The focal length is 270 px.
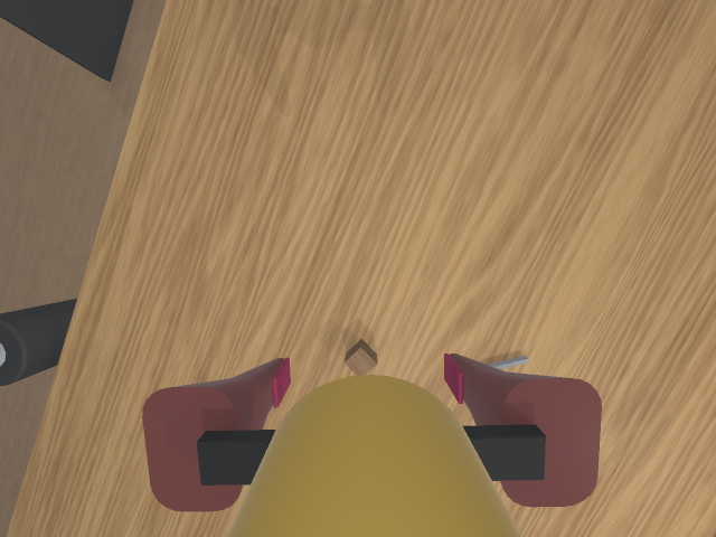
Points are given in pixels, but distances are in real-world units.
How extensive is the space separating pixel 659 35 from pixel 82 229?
1688 mm

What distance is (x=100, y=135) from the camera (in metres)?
1.080

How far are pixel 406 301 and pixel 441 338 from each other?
62mm

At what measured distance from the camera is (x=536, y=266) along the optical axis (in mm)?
314

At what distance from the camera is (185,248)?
0.330 meters

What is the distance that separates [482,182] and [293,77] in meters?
0.244

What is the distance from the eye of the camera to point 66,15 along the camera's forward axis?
86.2cm

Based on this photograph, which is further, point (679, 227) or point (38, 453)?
point (38, 453)

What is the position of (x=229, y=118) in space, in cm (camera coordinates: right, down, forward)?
(-14.8, -17.3, 31.2)

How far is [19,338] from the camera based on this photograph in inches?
13.06

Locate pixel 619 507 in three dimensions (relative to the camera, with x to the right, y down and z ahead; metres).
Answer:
(0.329, 0.301, 0.340)

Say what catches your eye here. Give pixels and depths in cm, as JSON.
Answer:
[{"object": "block", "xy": [360, 358], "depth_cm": 30.7}]

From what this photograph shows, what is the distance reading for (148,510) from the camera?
37.0 cm

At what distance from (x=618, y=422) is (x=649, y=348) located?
0.319 ft

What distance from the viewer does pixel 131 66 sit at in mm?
1047

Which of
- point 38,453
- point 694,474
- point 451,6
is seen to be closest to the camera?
point 451,6

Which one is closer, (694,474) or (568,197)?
(568,197)

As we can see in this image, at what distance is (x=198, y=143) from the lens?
316mm
